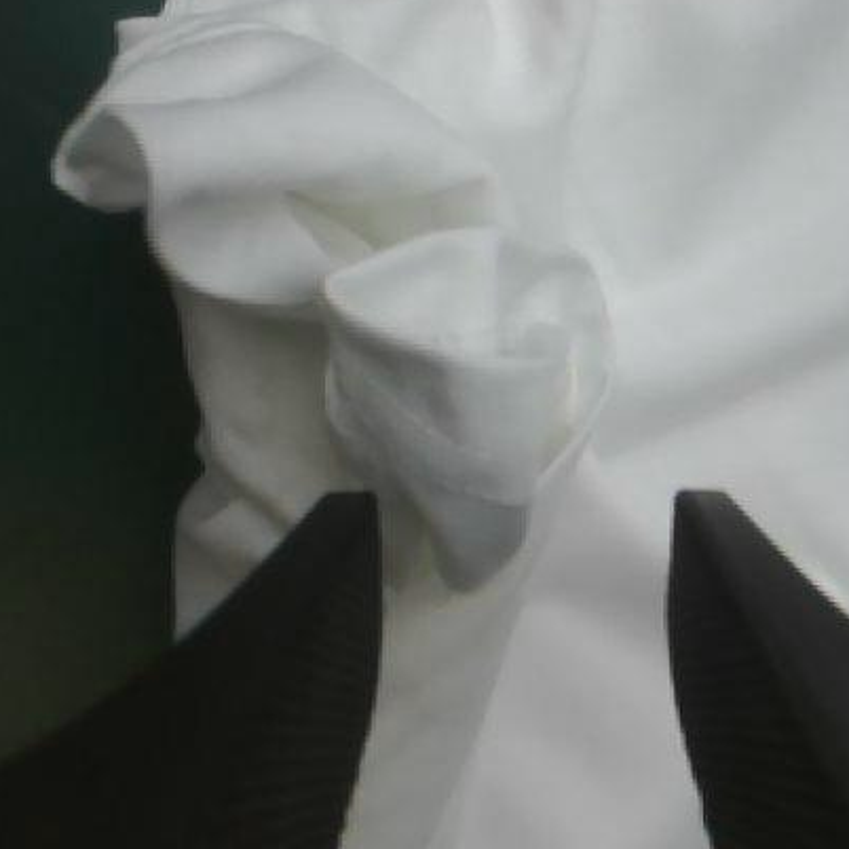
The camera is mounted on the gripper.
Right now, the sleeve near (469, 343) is 3 centimeters from the gripper tips.
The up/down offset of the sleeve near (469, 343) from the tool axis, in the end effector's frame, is 2 centimeters up.
